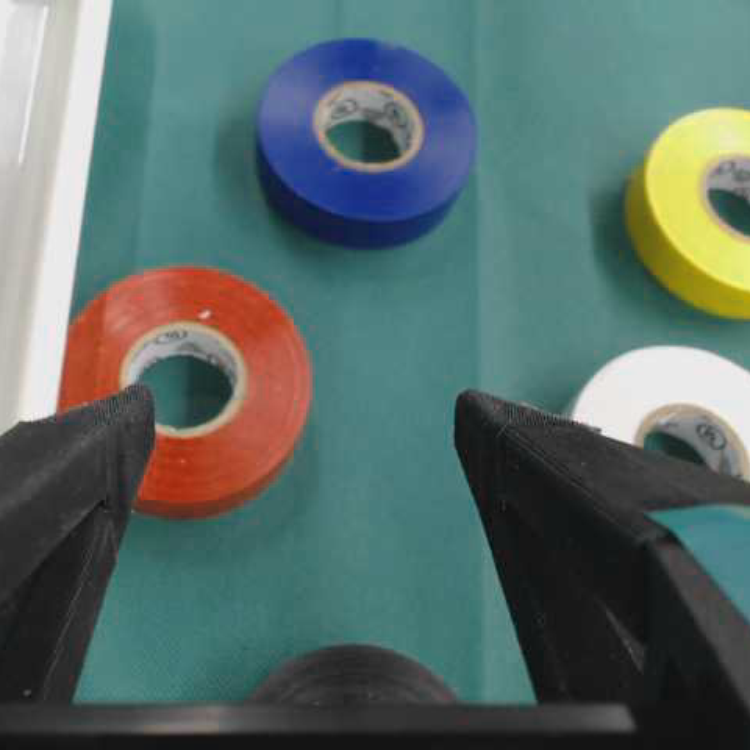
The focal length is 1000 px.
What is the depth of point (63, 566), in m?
0.137
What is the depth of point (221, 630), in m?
0.281
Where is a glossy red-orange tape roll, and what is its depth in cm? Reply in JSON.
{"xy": [205, 313], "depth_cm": 29.8}
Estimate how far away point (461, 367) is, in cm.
32.2
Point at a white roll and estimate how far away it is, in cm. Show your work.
Pixel: (688, 394)
Edge pixels: (683, 440), (711, 354)
Span in pixels = √((711 − 683)² + (440 − 354)²) = 90 px
Actual span ≈ 2.9 cm
Distance from the camera = focal length × actual span / span in pixels = 1000 × 2.9 / 90 = 32.2 cm
